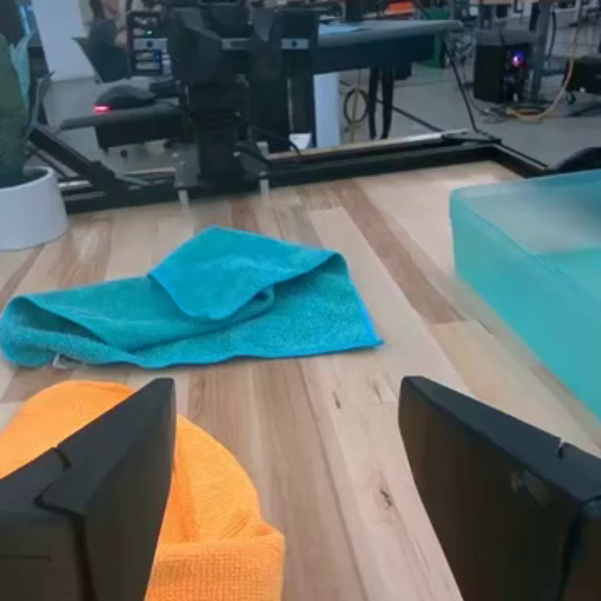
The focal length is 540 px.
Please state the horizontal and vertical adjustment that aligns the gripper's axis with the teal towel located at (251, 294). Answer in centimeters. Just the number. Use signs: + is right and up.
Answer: [-0.1, -8.7]
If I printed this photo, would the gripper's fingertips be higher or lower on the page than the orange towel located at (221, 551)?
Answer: higher
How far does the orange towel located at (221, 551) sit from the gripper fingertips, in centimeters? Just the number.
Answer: 12.9
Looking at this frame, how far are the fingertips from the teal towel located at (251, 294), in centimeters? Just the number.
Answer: 31.4
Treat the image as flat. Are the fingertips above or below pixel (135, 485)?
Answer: above
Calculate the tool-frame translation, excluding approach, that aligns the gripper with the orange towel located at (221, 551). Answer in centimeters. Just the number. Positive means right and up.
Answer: [-1.7, -10.9]
